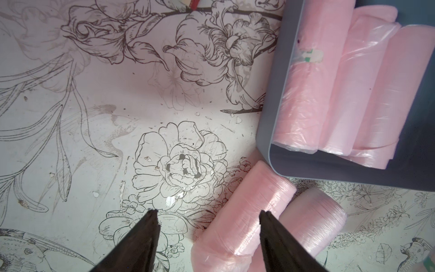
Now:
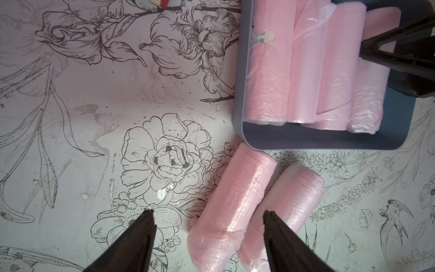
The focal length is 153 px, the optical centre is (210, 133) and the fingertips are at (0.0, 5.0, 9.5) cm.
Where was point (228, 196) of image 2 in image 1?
[240, 218]
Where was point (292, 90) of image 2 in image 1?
[329, 116]
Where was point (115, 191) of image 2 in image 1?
[125, 192]
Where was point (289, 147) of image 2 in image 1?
[315, 177]
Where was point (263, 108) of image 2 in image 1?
[297, 133]
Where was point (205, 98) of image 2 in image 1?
[225, 109]
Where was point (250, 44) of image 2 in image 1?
[292, 61]
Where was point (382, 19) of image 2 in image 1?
out of view
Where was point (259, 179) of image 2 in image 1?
[275, 206]
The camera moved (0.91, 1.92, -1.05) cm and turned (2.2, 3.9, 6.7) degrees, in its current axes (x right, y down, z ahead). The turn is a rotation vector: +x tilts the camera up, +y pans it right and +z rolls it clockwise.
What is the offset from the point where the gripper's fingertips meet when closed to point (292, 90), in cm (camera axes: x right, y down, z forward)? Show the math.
In image 1: (329, 116)
Lens distortion: small, but non-square pixels can throw off triangulation
Estimated depth ≈ 15.7 cm
Right of the camera ≈ 8.5 cm
Down from the camera ≈ -4.1 cm
Offset = (right, down, depth) − fingertips = (8.5, -4.1, 15.7) − (0.0, 5.0, 9.5) = (8.5, -9.1, 6.2) cm
Between the fingers? no
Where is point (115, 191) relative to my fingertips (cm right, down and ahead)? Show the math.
In image 1: (125, 192)
Lens distortion: small
Without the rotation = (125, 192) rotated by (-2.2, -3.9, -6.7) degrees = (118, 212)
Parallax in y = 212 − 191 = 21 px
Pixels from centre = 212 − 133 = 79 px
Depth = (focal length × move down − pixels from centre × move ahead) ÷ parallax = (153 × 1.92 − 79 × (-1.05)) ÷ 21 = (293.76 − (-82.95)) ÷ 21 = 376.71 ÷ 21 = 17.9 cm
Right of the camera ≈ -11.1 cm
Down from the camera ≈ 6.4 cm
Offset = (right, down, depth) − fingertips = (-11.1, 6.4, 17.9) − (0.0, 5.0, 9.5) = (-11.1, 1.4, 8.4) cm
Between the fingers? no
